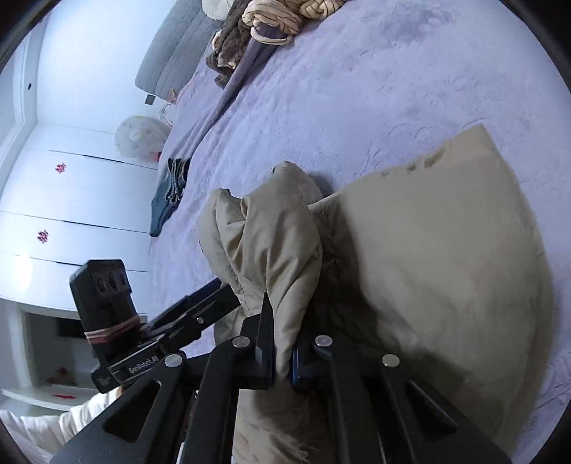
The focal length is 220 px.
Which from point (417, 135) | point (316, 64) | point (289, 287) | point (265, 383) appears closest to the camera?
point (265, 383)

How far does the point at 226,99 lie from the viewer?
54.0cm

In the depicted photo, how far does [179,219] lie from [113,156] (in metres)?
1.927

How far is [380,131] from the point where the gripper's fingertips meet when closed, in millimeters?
200

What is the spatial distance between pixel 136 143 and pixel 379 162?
2246 mm

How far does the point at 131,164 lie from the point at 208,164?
1.972m

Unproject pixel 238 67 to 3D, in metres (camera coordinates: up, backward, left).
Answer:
(0.477, -0.445, 0.113)

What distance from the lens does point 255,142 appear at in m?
0.388

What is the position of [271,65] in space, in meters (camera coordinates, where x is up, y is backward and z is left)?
(0.445, -0.416, 0.021)

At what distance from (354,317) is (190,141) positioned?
0.840 m

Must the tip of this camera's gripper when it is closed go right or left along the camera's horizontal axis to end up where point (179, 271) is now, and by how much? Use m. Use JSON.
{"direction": "left", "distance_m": 0.304}

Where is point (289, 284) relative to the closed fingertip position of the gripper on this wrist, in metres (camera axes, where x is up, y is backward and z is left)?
(0.018, 0.031, -0.003)

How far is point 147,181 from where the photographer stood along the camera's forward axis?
76.75 inches

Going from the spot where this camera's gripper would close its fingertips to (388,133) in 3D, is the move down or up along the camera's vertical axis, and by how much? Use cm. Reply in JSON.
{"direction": "up", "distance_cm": 15.0}

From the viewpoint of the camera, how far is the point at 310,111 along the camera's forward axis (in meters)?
0.281

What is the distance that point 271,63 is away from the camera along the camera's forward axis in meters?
0.417

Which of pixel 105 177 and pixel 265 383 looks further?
pixel 105 177

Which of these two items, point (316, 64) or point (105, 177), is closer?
point (316, 64)

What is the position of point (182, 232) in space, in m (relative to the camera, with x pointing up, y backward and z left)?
(0.033, -0.623, 0.295)

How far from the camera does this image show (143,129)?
1629mm

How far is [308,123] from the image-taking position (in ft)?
0.922

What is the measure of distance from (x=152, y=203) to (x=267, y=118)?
92.5 centimetres

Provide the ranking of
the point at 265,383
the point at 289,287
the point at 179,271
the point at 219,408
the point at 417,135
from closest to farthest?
the point at 219,408, the point at 265,383, the point at 289,287, the point at 417,135, the point at 179,271

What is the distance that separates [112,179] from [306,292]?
93.89 inches

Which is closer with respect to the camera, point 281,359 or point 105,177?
point 281,359

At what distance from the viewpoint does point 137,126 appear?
157.4 cm

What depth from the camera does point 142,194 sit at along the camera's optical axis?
187.6 centimetres
